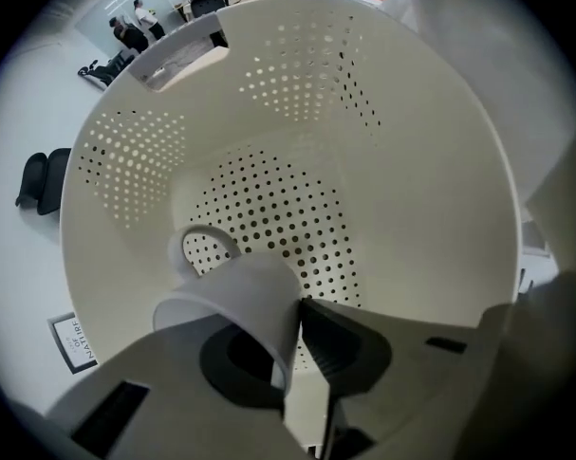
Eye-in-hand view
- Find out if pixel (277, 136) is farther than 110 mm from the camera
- yes
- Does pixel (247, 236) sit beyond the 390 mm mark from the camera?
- no
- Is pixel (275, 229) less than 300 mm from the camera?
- yes
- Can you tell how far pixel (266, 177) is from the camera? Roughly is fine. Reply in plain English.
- It's about 183 mm away.
